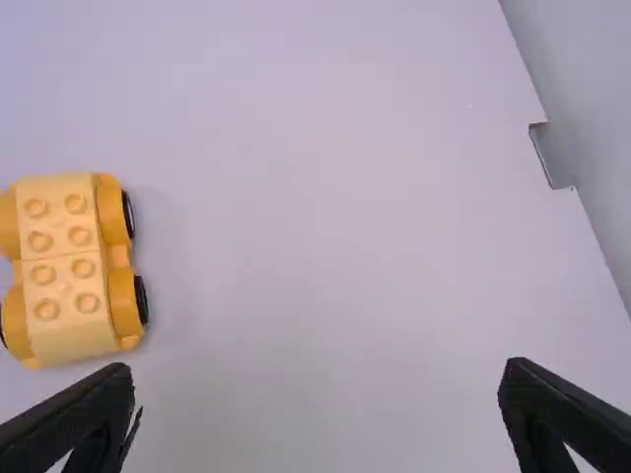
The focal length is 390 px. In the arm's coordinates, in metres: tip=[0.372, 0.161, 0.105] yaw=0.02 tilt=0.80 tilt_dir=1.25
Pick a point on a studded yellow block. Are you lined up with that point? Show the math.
Studded yellow block: at (71, 309)
Going straight down, the gripper lands at: (241, 369)
Gap right in the picture: about -0.081 m
Gap up in the picture: about 0.027 m
Picture right, in the arm's axes = (cos(yaw), sin(yaw)) = (cos(0.02), sin(0.02)) = (1.000, 0.020)
Picture up, in the arm's axes = (-sin(yaw), cos(yaw)) = (-0.020, 1.000)
Move = gap right * picture right + gap up * picture up = -0.081 * (1.000, 0.020) + 0.027 * (-0.020, 1.000) = (-0.082, 0.025) m
Goal = tip + move = (0.372, 0.161) + (-0.082, 0.025) = (0.290, 0.186) m
Distance to move = sqrt((-0.082)^2 + 0.025^2) = 0.086 m
Lined up (within 0.02 m)? 0.086 >= 0.02, so no
